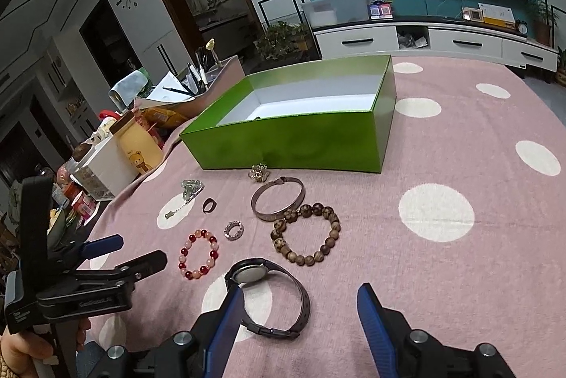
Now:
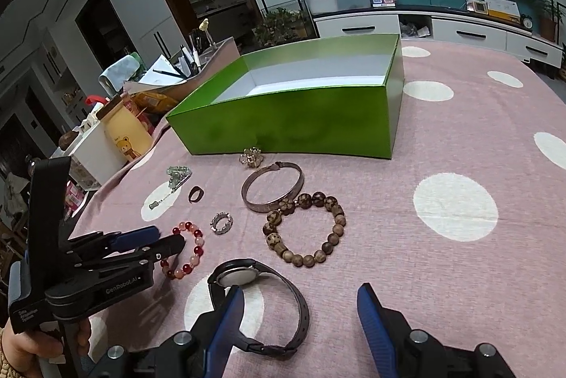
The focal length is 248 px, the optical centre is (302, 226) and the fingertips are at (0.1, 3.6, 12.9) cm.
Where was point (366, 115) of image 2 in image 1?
[358, 136]
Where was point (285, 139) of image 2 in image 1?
[288, 156]
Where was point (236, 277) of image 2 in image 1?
[249, 274]
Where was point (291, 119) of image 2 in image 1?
[293, 139]
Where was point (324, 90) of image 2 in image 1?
[321, 115]
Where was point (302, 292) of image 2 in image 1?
[304, 286]
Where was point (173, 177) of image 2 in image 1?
[186, 190]
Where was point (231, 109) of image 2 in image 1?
[239, 130]
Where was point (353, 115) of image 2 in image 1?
[347, 136]
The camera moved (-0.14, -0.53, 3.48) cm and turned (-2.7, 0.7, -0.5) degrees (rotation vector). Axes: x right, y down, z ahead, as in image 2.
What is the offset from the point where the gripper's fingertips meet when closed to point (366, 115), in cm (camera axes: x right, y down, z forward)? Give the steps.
In image 1: (358, 136)
Lens distortion: too large to triangulate
Depth by eye ≈ 18.1 cm
Right of the camera ≈ 5.2 cm
Down from the camera ≈ -9.0 cm
Offset = (right, down, depth) - fingertips = (5.2, -9.0, 18.1) - (0.1, 3.6, 12.9) = (5.1, -12.6, 5.2) cm
Would the fingertips close on that exact spot? no
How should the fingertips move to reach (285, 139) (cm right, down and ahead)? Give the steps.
In image 1: (288, 156)
Lens distortion: small
Without the rotation = (288, 156) rotated by (2.7, -0.7, 0.5) degrees = (285, 143)
Disparity in y = 143 - 139 = 4 px, too small to triangulate
Depth by eye ≈ 23.9 cm
Right of the camera ≈ -1.7 cm
Down from the camera ≈ -8.8 cm
Offset = (right, down, depth) - fingertips = (-1.7, -8.8, 23.9) - (0.1, 3.6, 12.9) = (-1.8, -12.4, 11.0) cm
Would the fingertips close on that exact spot? no
